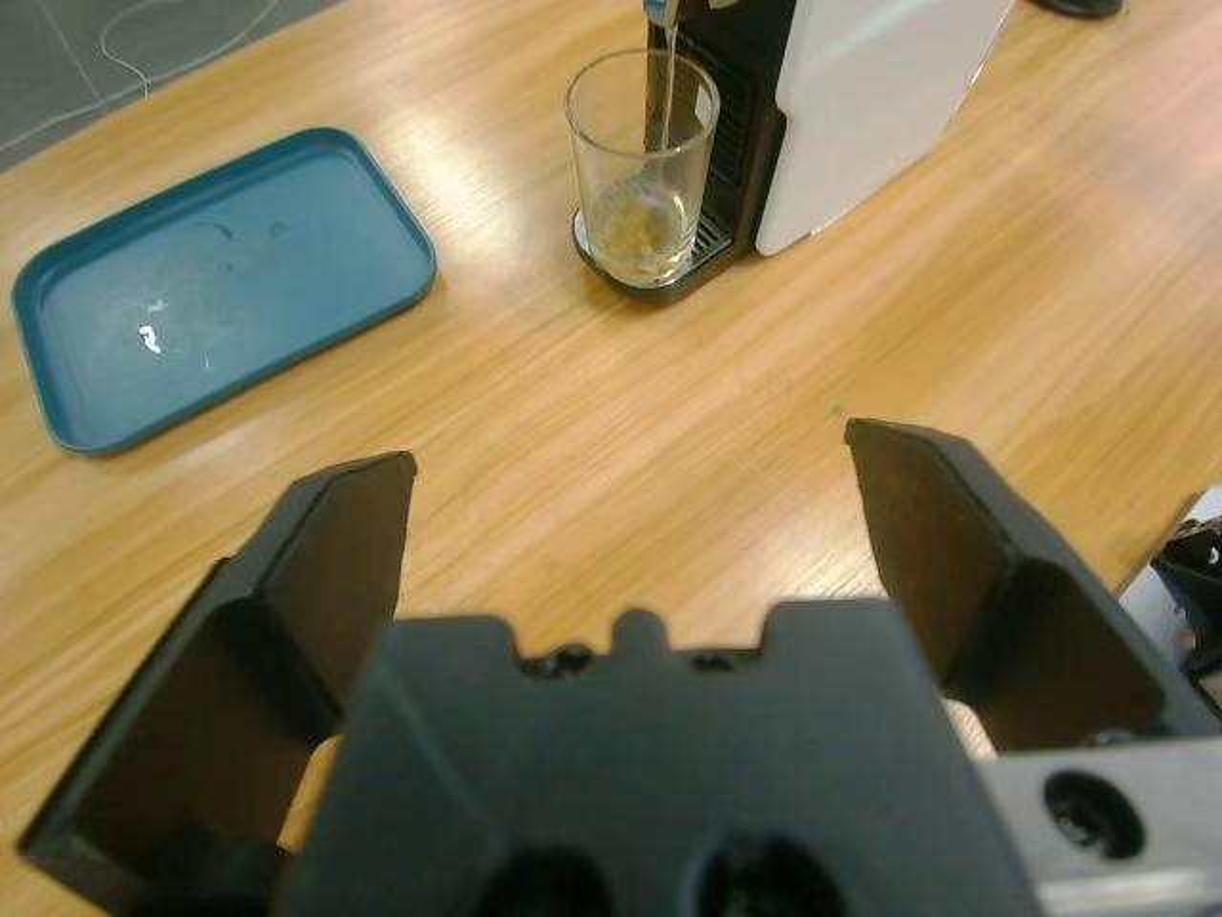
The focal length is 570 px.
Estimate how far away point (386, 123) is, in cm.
40.7
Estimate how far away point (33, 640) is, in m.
0.279
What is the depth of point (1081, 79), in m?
0.440
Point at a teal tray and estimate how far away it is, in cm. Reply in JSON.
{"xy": [220, 287], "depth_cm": 35.3}
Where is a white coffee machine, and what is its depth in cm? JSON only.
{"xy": [871, 96], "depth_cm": 29.6}
